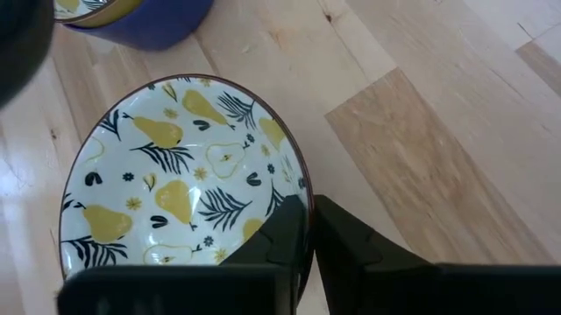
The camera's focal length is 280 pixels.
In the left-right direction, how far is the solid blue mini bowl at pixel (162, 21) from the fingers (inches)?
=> Looks like 3.3 inches to the left.
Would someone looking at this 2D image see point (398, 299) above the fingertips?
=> No.
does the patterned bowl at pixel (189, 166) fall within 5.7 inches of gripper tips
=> yes
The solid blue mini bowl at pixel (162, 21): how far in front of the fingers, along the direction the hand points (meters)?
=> Around 0.093 meters forward.
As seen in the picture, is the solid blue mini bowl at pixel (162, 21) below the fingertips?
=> No.
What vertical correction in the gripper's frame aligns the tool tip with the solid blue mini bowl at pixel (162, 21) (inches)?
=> Move 3.0 inches up.
